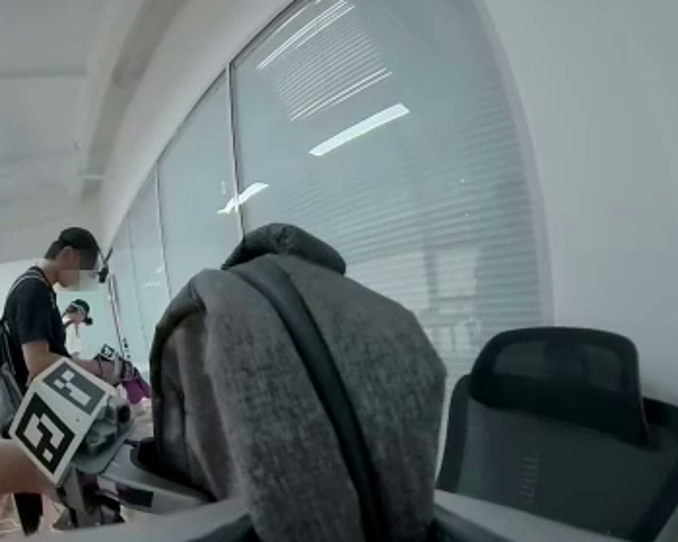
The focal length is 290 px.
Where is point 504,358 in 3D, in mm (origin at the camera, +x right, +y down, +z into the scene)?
(341, 168, 531)

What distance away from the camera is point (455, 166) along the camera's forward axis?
719 millimetres

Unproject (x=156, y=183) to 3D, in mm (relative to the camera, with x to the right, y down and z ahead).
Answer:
(-1374, -713, 2096)

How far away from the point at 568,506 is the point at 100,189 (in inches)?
187.27

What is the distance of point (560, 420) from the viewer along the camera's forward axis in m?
0.417

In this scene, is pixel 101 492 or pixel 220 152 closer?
pixel 101 492

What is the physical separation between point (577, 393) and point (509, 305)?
10.64 inches

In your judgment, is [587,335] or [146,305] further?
[146,305]

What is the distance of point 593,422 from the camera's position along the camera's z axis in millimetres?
355

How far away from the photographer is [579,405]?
38.5 centimetres

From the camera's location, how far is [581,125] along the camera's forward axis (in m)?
0.494

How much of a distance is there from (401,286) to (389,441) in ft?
2.538

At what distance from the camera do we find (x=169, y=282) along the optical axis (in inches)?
78.05

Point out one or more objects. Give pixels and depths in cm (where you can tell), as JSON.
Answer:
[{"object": "chair", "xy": [574, 428], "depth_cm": 38.8}, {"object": "person", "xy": [35, 342]}]

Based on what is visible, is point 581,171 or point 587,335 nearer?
point 587,335

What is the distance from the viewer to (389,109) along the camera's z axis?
83.6 centimetres

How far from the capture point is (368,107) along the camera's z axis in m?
0.884

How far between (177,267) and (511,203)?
1.922 m
